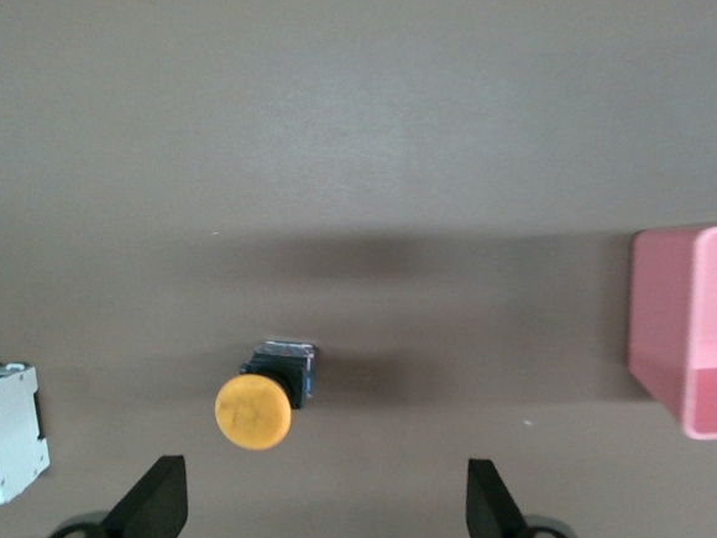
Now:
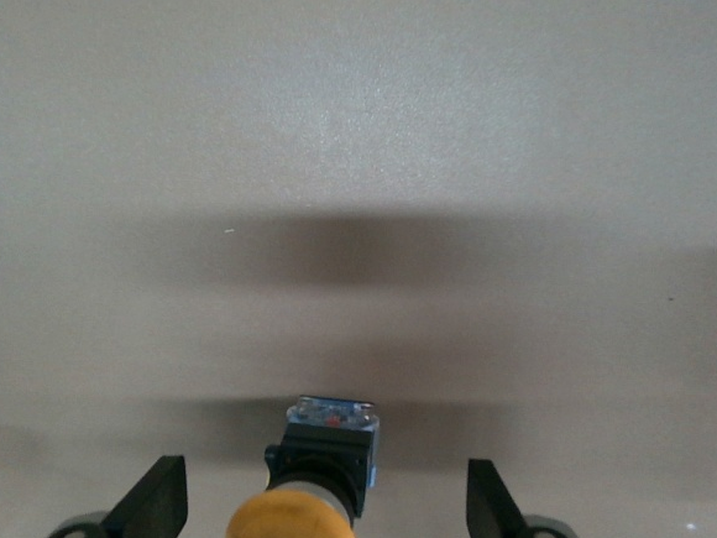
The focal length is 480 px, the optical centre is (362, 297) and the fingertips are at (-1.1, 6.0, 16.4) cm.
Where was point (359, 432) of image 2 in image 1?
[299, 357]
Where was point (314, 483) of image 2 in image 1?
[267, 376]
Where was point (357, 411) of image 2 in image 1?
[301, 348]
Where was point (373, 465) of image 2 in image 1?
[308, 377]
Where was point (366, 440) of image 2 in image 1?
[303, 361]
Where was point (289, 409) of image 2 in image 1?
[257, 347]
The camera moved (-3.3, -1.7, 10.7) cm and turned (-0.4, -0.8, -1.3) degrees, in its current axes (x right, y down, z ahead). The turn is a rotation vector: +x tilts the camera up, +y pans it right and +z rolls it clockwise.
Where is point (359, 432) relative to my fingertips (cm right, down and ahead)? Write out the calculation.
Match in image 1: (299, 357)
Lens distortion: small
Corrected for the turn = (299, 357) rotated by (0.4, 0.8, 1.3) degrees = (305, 352)
Shift in y = 352 - 432 = -80 px
Pixels from centre = 352 - 297 = 55 px
Depth = (focal length * move down - pixels from centre * move ahead) / shift = (480 * (-1.7) - 55 * 10.7) / (-80) = (-816 - 588.5) / (-80) = -1404.5 / (-80) = 17.6 cm
Right of the camera = (x - centre x) * depth / focal length = (359 - 362) * 17.6 / 480 = -0.1 cm
Down from the camera = (y - centre y) * depth / focal length = (432 - 297) * 17.6 / 480 = 5.0 cm
From the fingertips = (right, down, depth) - fingertips = (-0.1, 5.0, 17.6) - (-1.1, 6.0, 16.4) = (1.0, -1.0, 1.2) cm
Would closing now pinch that exact spot? maybe
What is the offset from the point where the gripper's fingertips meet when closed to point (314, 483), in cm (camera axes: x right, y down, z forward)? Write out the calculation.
Match in image 1: (267, 376)
Lens distortion: small
Corrected for the turn = (267, 376) rotated by (0.4, 0.8, 1.3) degrees = (272, 370)
Shift in y = 370 - 483 = -113 px
Pixels from centre = 370 - 297 = 73 px
Depth = (focal length * move down - pixels from centre * move ahead) / shift = (480 * (-1.7) - 73 * 10.7) / (-113) = (-816 - 781.1) / (-113) = -1597.1 / (-113) = 14.1 cm
Right of the camera = (x - centre x) * depth / focal length = (314 - 362) * 14.1 / 480 = -1.4 cm
Down from the camera = (y - centre y) * depth / focal length = (483 - 297) * 14.1 / 480 = 5.5 cm
From the fingertips = (right, down, depth) - fingertips = (-1.4, 5.5, 14.1) - (-1.1, 6.0, 16.4) = (-0.3, -0.5, -2.3) cm
Would closing now pinch that exact spot? yes
